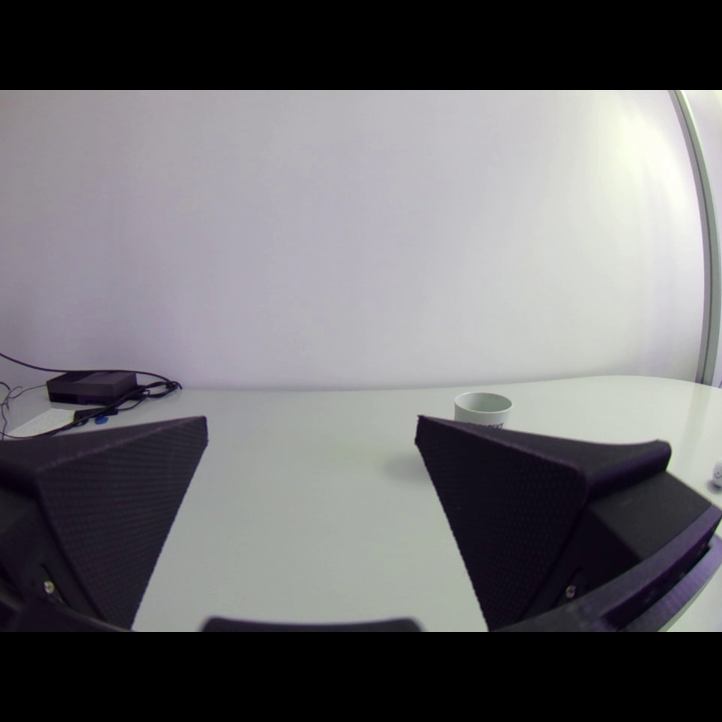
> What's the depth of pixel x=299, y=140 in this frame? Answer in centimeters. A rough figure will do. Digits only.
67
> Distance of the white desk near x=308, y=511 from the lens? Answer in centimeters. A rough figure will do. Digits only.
37
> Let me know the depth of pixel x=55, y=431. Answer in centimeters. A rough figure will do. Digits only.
46
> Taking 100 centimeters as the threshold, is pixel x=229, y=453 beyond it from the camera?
No.
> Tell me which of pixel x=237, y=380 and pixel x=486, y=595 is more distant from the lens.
pixel x=237, y=380
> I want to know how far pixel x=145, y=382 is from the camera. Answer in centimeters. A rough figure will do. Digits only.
79
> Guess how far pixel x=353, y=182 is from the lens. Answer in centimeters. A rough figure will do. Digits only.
71
